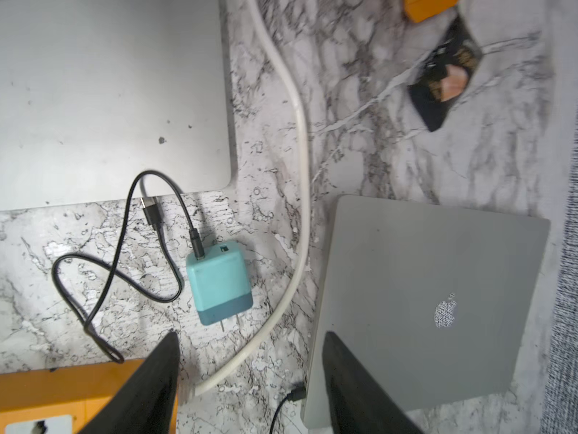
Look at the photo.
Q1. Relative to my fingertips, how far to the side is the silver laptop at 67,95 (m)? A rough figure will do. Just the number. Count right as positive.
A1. -0.11

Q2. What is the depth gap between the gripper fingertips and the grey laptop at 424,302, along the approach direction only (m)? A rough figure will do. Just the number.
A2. 0.13

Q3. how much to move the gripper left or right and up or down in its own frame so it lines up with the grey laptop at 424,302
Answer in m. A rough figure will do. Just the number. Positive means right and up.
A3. (+0.18, -0.11)

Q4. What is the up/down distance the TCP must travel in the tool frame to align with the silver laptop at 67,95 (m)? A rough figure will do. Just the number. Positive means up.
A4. +0.08

